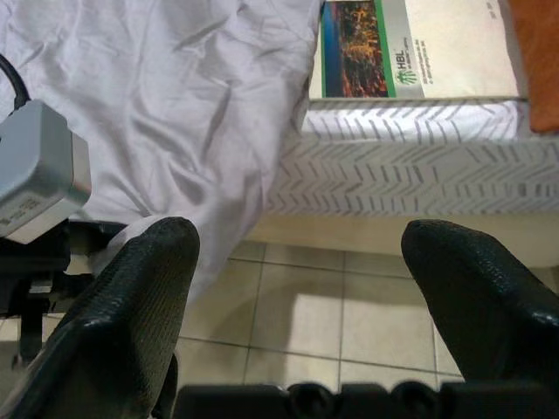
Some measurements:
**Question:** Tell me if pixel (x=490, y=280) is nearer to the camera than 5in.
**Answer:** yes

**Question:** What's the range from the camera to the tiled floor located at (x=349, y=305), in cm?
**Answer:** 77.0cm

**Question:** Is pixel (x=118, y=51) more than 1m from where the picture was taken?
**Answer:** no

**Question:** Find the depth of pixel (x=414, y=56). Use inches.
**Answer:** 18.1in

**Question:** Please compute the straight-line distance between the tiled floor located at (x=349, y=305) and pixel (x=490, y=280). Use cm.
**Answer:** 74.2cm

